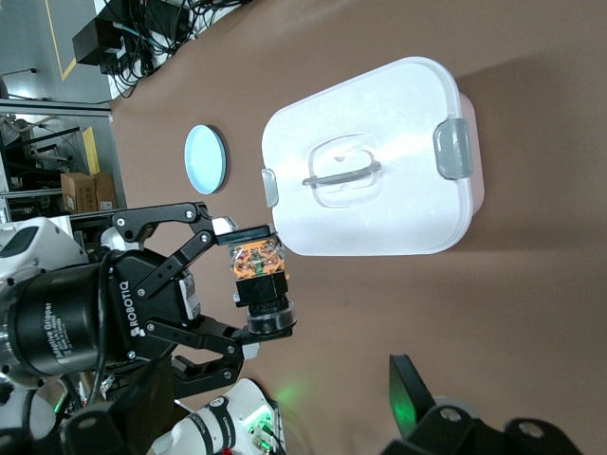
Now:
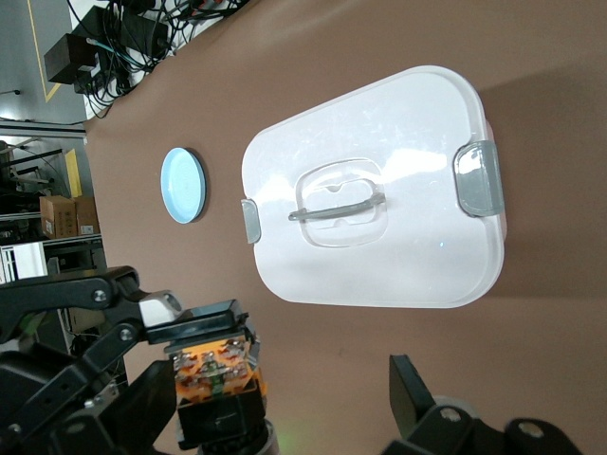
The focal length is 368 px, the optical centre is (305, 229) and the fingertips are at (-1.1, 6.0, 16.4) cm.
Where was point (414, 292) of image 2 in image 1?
[402, 242]
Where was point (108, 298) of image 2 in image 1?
[194, 216]
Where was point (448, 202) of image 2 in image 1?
[429, 168]
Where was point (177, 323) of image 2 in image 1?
[235, 233]
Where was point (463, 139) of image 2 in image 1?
[441, 117]
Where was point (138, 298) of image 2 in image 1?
[210, 218]
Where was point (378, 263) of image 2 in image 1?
[375, 219]
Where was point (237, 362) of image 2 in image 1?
[272, 254]
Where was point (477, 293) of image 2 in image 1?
[451, 240]
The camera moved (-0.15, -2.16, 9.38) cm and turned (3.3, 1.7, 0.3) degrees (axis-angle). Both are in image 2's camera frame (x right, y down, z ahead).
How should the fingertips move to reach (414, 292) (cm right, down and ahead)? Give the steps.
Match in image 1: (402, 242)
Lens distortion: small
Without the rotation = (402, 242) rotated by (-3.3, -1.7, -0.3) degrees = (391, 263)
Shift in y = 263 - 292 = -29 px
Pixels from centre = 263 - 229 = 34 px
Depth = (focal length · move down - pixels from centre · move ahead) / shift = (368 · (-2.16) - 34 · 9.38) / (-29) = (-794.88 - 318.92) / (-29) = -1113.8 / (-29) = 38.4 cm
Right of the camera = (x - centre x) · depth / focal length = (414 - 305) · 38.4 / 368 = 11.4 cm
Down from the camera = (y - centre y) · depth / focal length = (292 - 229) · 38.4 / 368 = 6.6 cm
Offset = (right, down, depth) - fingertips = (11.4, 6.6, 38.4) - (-1.1, 6.0, 16.4) = (12.5, 0.6, 22.0) cm
Would closing now pinch that exact spot? no
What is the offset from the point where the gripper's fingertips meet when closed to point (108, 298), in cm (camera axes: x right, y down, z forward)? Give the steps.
Match in image 1: (194, 216)
Lens distortion: small
Without the rotation = (194, 216) rotated by (-3.3, -1.7, -0.3) degrees = (182, 238)
Shift in x = 182 - 108 = 74 px
Pixels from centre = 182 - 305 = -123 px
Depth = (focal length · move right - pixels from centre · move ahead) / shift = (368 · (-0.15) - (-123) · 9.38) / 74 = (-55.2 - (-1153.74)) / 74 = 1098.54 / 74 = 14.8 cm
Right of the camera = (x - centre x) · depth / focal length = (108 - 305) · 14.8 / 368 = -7.9 cm
Down from the camera = (y - centre y) · depth / focal length = (298 - 229) · 14.8 / 368 = 2.8 cm
Offset = (right, down, depth) - fingertips = (-7.9, 2.8, 14.8) - (-1.1, 6.0, 16.4) = (-6.8, -3.2, -1.6) cm
Would closing now pinch that exact spot? no
